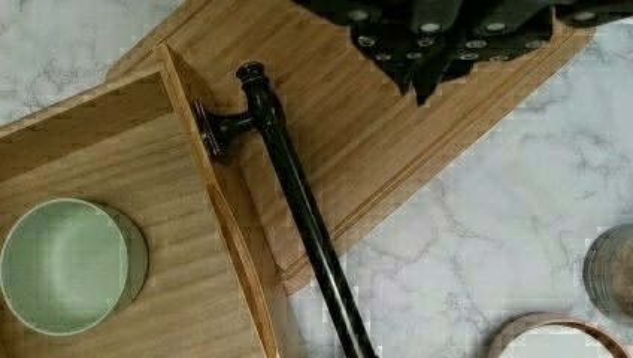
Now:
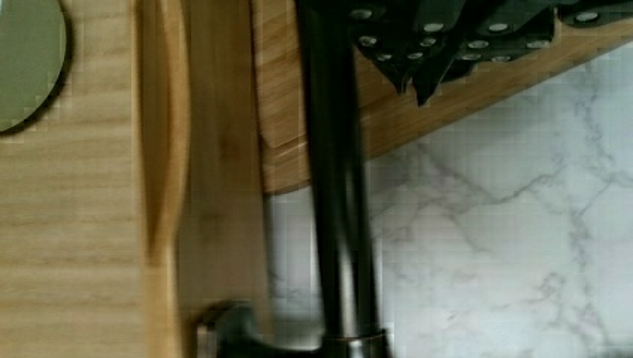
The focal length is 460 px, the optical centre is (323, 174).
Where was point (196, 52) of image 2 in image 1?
[248, 248]
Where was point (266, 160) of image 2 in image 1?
[282, 277]
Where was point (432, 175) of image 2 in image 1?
[374, 257]
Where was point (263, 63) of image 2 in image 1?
[264, 222]
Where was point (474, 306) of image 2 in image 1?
[416, 323]
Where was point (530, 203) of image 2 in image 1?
[428, 259]
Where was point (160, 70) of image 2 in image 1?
[239, 267]
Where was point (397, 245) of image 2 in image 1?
[368, 302]
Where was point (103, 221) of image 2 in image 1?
[197, 343]
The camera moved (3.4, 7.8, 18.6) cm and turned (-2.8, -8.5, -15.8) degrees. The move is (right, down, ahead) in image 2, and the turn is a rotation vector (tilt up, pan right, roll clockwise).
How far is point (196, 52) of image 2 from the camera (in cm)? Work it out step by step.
In image 1: (248, 248)
Lens distortion: small
Without the rotation = (248, 248) rotated by (2.8, 8.5, 15.8) degrees = (302, 211)
Parallax in y = 211 - 52 = 159 px
Pixels from centre = 211 - 174 = 37 px
Depth = (focal length · move down - pixels from centre · move ahead) / parallax = (460 · 7.8 - 37 · 18.6) / 159 = (3588 - 688.2) / 159 = 2899.8 / 159 = 18.2 cm
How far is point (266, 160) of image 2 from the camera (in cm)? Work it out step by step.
In image 1: (282, 277)
Lens distortion: small
Without the rotation = (282, 277) rotated by (2.8, 8.5, 15.8) degrees = (327, 248)
Parallax in y = 248 - 160 = 88 px
Pixels from centre = 248 - 174 = 74 px
Depth = (focal length · move down - pixels from centre · move ahead) / parallax = (460 · 7.8 - 74 · 18.6) / 88 = (3588 - 1376.4) / 88 = 2211.6 / 88 = 25.1 cm
